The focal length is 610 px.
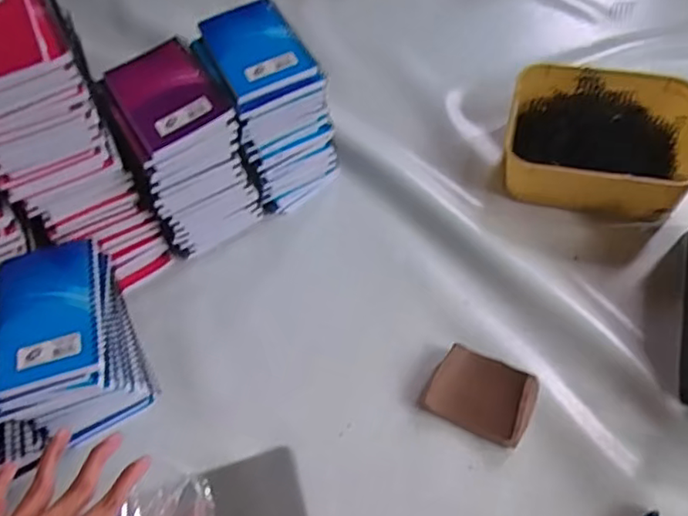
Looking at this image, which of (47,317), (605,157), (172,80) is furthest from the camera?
(605,157)

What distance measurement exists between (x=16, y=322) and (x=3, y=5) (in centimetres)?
26.7

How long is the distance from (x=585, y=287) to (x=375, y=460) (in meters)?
0.272

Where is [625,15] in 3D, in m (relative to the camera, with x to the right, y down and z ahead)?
(0.400, -0.345, 0.852)

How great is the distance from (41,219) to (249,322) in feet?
0.719

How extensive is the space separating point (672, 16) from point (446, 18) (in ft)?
1.030

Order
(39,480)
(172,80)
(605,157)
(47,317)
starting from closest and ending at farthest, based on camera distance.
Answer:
(39,480), (47,317), (172,80), (605,157)

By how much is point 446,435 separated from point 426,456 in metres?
0.026

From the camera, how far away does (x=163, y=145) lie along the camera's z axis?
1.760 ft

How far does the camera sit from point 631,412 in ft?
1.718

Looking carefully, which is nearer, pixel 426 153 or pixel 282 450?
pixel 282 450

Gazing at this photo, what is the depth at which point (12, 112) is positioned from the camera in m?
0.476

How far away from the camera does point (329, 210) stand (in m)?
0.694

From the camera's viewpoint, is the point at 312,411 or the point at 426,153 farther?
the point at 426,153

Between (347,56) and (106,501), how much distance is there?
64.6cm

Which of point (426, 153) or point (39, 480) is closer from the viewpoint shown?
point (39, 480)

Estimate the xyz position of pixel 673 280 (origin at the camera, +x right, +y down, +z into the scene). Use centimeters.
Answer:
(33.2, 2.2, 60.5)

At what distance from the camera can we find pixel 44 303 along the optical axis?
1.696 ft

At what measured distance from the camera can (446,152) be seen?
733 millimetres

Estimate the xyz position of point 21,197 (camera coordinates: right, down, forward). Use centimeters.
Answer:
(-28.0, -5.3, 52.8)

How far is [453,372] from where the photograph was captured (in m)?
0.548

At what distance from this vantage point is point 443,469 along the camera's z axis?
0.525m

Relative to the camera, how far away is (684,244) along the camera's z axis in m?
0.618
